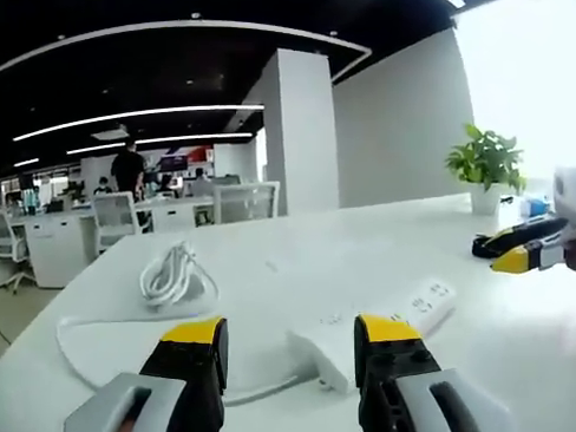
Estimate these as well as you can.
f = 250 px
Taking depth into account, what's the distance between the spot at (414, 180) and the white desk near (286, 255)? Answer: 8.6 ft
Please tell me whether the coil or the spot at (210, 163) is farther from the camera. Answer: The spot at (210, 163)
Report the depth value at the spot at (253, 156). Answer: 15.6 ft
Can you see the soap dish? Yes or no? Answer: No
the depth at the potted plant? Answer: 2.4 ft
Is a long white power strip in the frame? Yes or no? Answer: Yes
how far is it the spot at (445, 312) to the spot at (404, 74) Answer: 10.2 ft
